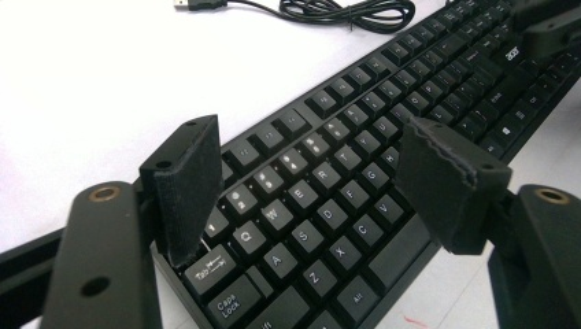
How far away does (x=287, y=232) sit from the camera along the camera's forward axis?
0.520ft

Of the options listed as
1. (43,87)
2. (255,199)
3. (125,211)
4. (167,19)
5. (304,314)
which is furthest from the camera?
(167,19)

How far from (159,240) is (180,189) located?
1.7 centimetres

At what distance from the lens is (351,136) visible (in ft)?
0.633

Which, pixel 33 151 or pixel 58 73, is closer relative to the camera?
pixel 33 151

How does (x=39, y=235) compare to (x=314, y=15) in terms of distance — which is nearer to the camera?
(x=39, y=235)

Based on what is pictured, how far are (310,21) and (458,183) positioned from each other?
0.236 m

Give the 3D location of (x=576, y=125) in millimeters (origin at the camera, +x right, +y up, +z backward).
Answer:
(242, 33, -251)

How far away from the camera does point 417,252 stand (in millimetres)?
162

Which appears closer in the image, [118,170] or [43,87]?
[118,170]

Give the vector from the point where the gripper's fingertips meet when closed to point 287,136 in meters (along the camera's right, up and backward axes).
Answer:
(-0.007, 0.013, -0.079)

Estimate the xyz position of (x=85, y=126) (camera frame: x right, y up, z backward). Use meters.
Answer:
(-0.134, 0.025, -0.193)

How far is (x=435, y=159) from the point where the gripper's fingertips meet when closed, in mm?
43

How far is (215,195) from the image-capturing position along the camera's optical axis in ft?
0.355

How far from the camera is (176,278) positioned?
141 mm

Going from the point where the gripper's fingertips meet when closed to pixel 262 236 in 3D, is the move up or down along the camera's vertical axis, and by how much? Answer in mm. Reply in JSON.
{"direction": "down", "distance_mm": 42}

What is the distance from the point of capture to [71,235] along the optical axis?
0.201ft

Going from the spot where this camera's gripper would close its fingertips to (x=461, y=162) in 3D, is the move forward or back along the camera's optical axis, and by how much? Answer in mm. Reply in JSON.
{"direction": "back", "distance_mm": 28}

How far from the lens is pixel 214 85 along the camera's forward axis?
223 millimetres

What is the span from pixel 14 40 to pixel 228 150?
0.636 ft

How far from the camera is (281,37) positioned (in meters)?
0.259

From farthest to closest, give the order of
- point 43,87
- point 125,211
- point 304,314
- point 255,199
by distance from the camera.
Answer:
point 43,87 > point 255,199 > point 304,314 > point 125,211

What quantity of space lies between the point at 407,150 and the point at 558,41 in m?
0.157

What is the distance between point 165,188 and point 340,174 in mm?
121

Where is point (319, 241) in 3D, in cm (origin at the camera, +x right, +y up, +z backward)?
(1.5, -4.0, -15.5)

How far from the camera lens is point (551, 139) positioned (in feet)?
0.787

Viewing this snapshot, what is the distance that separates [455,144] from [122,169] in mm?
179
